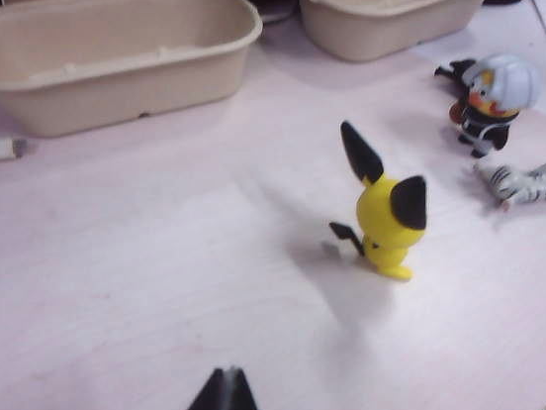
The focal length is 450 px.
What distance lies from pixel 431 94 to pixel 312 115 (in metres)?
0.095

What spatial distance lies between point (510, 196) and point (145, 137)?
8.64 inches

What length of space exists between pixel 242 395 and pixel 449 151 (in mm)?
245

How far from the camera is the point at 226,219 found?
0.242m

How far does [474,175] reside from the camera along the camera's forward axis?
0.272 meters

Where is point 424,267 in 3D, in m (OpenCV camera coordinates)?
(0.076, 0.031, 0.224)

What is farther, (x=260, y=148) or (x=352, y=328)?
(x=260, y=148)

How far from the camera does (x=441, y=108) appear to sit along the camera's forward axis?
0.321 m

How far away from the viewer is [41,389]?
0.178m

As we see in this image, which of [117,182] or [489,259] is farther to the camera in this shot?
[117,182]

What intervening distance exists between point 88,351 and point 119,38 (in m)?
0.239

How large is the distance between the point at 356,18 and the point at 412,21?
0.054 meters

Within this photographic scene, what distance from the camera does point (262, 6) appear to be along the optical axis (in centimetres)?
40.2

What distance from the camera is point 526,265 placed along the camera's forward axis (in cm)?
22.6

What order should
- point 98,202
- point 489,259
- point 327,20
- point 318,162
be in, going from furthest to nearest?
point 327,20 > point 318,162 > point 98,202 > point 489,259

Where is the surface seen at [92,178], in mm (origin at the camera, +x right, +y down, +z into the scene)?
(-105, -15, 261)

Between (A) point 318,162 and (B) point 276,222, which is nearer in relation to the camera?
(B) point 276,222

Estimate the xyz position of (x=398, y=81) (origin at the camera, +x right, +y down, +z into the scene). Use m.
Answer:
(0.096, -0.094, 0.344)

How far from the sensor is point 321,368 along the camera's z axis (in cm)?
18.7

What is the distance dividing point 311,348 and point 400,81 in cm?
23.2

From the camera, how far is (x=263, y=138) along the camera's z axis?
0.959ft

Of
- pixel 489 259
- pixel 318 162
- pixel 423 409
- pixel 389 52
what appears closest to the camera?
pixel 423 409

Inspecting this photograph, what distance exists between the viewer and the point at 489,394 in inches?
7.16
